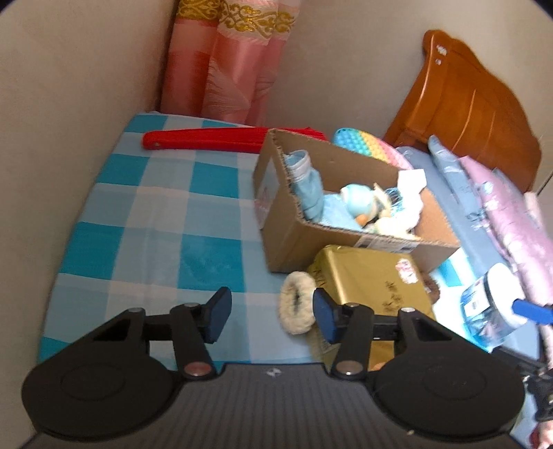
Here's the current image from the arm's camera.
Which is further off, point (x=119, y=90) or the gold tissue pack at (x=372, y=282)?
point (x=119, y=90)
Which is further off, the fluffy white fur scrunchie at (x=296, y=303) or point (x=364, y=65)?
point (x=364, y=65)
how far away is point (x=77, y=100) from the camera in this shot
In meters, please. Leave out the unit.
0.148
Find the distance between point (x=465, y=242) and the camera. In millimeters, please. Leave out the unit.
661
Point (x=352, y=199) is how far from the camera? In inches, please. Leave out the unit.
10.9
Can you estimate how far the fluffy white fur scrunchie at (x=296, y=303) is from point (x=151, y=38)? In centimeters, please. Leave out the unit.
41.8
